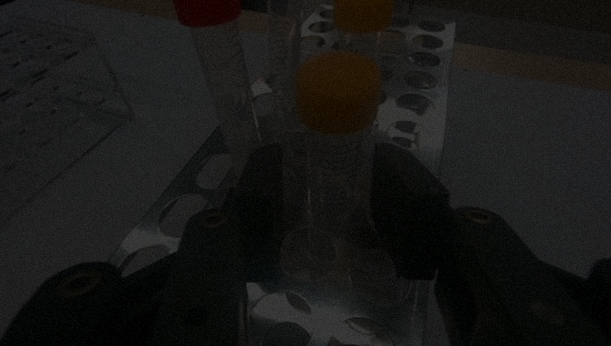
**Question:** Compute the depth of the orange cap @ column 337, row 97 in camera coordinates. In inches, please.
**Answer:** Around 2.8 inches.

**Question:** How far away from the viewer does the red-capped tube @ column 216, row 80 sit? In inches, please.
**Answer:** Around 4.6 inches.

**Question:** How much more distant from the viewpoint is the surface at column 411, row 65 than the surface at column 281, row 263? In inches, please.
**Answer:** Around 3.1 inches.

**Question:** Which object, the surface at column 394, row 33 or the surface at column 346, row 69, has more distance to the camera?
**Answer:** The surface at column 394, row 33.

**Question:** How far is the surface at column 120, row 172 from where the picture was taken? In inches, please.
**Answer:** Around 8.9 inches.

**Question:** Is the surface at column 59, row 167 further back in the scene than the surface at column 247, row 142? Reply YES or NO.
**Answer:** YES.

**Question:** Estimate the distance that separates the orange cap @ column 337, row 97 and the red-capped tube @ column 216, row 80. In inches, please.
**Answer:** Around 2.5 inches.

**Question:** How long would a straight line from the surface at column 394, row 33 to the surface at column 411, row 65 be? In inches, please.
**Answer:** Around 1.6 inches.

